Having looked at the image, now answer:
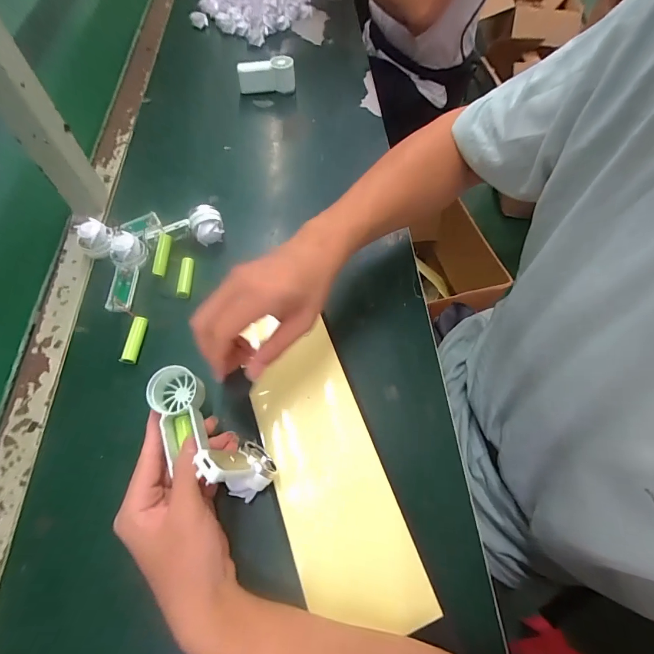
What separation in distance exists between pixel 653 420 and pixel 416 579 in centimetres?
21.7

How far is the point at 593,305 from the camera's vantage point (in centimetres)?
24.9

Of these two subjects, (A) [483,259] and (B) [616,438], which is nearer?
(B) [616,438]

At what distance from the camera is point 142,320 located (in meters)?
0.379

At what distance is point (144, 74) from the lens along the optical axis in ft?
2.008

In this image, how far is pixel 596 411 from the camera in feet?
0.841

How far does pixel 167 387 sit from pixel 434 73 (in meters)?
0.903

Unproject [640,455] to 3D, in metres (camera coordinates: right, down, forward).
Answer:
(0.198, 0.081, 0.224)

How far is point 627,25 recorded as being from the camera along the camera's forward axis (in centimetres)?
20.6

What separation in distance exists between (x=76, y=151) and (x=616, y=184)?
0.517m

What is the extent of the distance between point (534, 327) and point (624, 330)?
8.4cm

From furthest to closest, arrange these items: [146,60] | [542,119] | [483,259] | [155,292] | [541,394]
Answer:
[483,259] > [146,60] > [155,292] > [541,394] > [542,119]

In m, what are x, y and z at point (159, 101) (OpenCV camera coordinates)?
(-0.274, -0.368, 0.579)

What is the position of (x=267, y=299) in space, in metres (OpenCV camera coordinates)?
(-0.045, -0.021, 0.267)

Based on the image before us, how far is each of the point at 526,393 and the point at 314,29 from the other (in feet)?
2.590

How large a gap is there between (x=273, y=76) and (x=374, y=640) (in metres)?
0.713

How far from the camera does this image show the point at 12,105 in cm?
34.2

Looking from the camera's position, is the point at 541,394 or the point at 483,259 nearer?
the point at 541,394

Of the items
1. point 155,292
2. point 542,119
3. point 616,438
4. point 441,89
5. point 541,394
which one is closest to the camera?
point 616,438

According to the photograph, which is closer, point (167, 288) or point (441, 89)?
point (167, 288)

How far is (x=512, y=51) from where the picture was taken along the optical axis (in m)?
1.625

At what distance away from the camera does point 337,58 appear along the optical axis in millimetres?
637

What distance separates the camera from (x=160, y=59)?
2.072 feet
